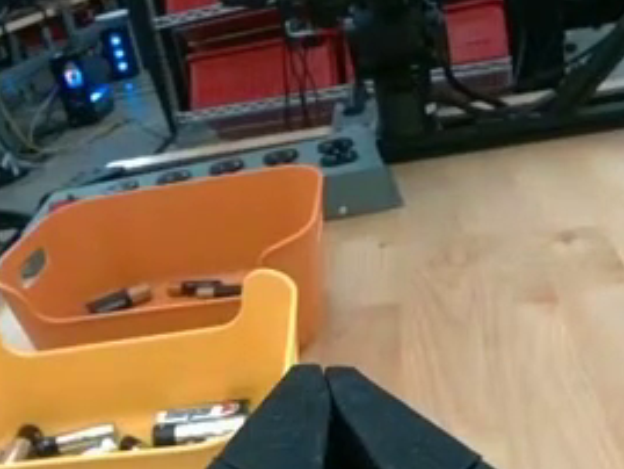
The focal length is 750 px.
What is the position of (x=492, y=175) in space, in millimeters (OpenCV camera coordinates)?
(156, -50, 665)

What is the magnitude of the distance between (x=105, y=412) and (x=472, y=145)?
1.508ft

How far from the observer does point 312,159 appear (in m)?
0.68

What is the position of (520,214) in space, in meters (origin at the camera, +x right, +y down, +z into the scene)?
(0.156, -0.014, 0.575)

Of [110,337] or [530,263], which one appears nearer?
[110,337]

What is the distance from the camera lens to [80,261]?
0.55 metres

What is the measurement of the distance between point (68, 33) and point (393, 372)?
5.43 metres

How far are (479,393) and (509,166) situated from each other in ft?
1.11

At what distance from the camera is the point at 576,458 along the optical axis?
32.6cm

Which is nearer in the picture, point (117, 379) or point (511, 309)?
point (117, 379)

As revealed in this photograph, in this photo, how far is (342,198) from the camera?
0.63 meters

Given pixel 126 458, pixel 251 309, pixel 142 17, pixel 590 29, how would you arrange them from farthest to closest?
pixel 142 17 → pixel 590 29 → pixel 251 309 → pixel 126 458

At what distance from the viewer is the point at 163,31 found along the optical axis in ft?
9.13

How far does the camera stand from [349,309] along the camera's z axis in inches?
19.25

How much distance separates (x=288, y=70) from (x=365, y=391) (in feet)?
8.44

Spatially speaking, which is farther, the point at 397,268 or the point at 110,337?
the point at 397,268

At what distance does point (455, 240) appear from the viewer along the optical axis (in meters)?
0.56

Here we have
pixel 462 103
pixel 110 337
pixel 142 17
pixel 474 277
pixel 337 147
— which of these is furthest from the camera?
pixel 142 17

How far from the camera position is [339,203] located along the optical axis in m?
0.63

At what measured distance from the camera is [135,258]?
55.9 centimetres

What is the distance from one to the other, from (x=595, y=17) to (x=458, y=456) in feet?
4.02

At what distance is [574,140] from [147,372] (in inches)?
18.90

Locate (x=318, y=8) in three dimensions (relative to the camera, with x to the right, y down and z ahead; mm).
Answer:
(4, -165, 558)
